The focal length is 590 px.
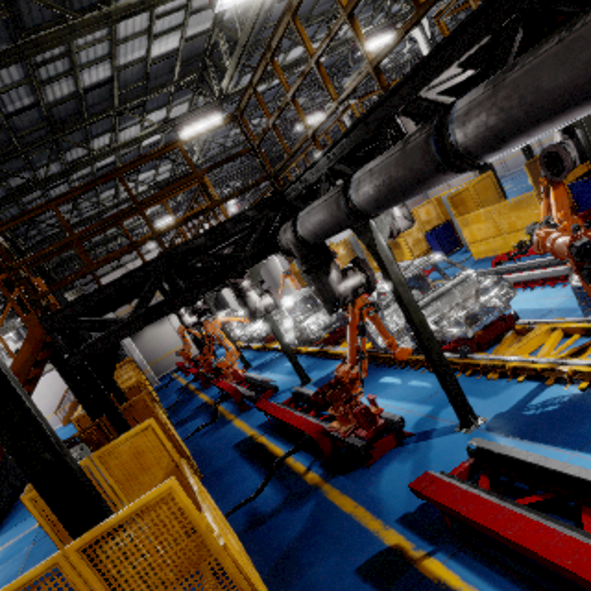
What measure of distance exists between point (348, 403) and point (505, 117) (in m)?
6.25

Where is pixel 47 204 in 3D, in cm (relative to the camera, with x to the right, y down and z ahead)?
(-338, -118, 884)

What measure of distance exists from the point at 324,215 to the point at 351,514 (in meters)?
3.84

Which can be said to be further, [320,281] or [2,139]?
[2,139]

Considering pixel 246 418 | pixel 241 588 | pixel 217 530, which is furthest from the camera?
pixel 246 418

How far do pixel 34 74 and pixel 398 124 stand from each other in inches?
428

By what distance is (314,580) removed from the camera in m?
6.43

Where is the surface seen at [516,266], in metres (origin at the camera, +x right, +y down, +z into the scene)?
(5.43, -0.63, 14.11)

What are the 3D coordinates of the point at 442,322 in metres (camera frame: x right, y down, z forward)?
(2.64, 0.52, 10.26)

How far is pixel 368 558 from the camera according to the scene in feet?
20.5

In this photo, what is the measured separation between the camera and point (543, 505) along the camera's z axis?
527cm

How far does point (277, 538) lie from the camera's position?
7977 mm

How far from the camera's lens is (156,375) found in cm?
3960

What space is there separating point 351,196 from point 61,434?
37.4m

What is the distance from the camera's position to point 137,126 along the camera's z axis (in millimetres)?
21427

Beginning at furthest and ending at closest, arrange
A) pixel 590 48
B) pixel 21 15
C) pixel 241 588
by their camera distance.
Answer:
pixel 21 15, pixel 241 588, pixel 590 48

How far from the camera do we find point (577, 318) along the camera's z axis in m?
8.90

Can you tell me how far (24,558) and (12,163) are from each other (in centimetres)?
1101

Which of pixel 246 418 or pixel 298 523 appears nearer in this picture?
pixel 298 523

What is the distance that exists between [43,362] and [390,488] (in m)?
7.68

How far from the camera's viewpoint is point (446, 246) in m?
22.7

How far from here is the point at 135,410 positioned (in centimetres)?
1246

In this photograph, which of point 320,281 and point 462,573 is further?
point 320,281
